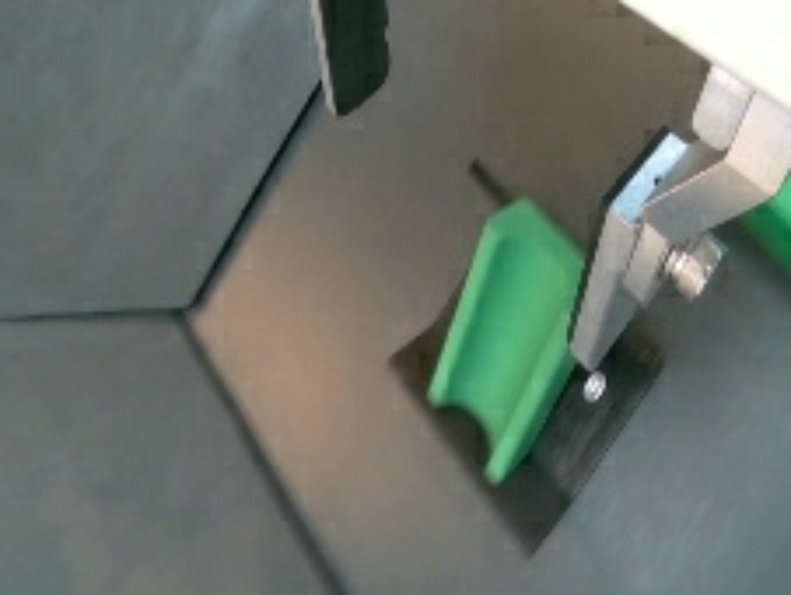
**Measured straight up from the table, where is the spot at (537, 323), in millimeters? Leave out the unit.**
66

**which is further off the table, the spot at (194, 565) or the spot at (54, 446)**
spot at (54, 446)

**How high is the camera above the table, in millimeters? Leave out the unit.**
338

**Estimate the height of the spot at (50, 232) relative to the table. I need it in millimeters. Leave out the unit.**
76

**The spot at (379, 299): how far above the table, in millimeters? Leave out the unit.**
0

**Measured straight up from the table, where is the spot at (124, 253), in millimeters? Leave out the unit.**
44

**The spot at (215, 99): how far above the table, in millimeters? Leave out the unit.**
43

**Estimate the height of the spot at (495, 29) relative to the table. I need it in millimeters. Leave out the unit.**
0

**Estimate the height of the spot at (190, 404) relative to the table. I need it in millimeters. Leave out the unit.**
20

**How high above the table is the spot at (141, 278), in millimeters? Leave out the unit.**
32

